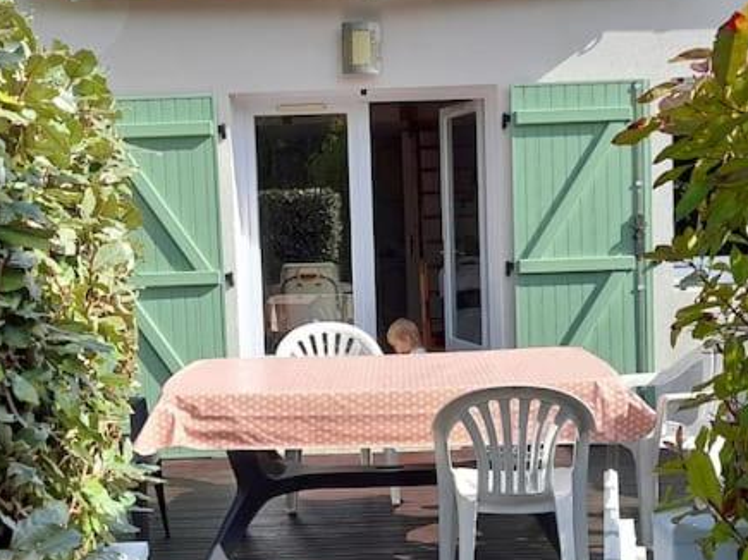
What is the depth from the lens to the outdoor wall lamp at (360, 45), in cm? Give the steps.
Edges: (360, 20), (360, 76)
Actual size across the view ~ 37.4 cm
Apparent size = 76 - 20 = 56 px
Focal length ~ 980 px
Depth = focal length * actual size / apparent size = 980 * 37.4 / 56 = 654.5 cm
